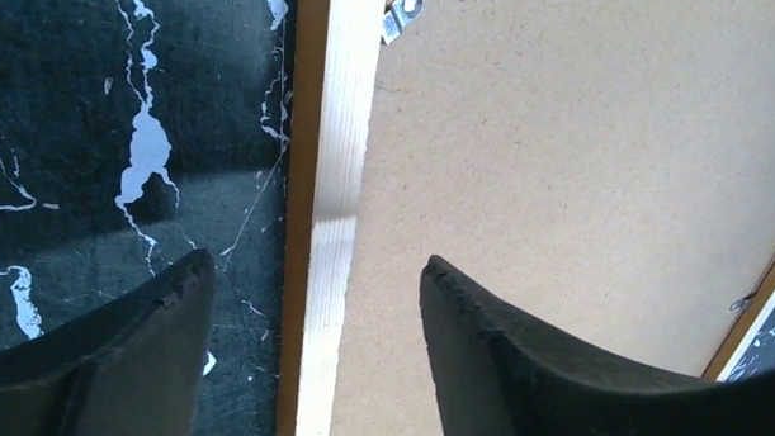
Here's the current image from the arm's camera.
Query: how far is the small metal clip located at <407, 5> off the gripper centerline, left or right? [centimetres] Positive means right.
Result: 2.4
Query: Operator question: is the board located at <45, 43> to the gripper's left in this view? Answer yes or no.
Result: yes
Query: How far in front of the end effector tip, along its axis, is the board located at <45, 43>? [centimetres]
Result: 2.5
Query: Compute the distance along the gripper's forward axis from the finger tips to the small metal clip located at <407, 5>. [centimetres]
Result: 5.1
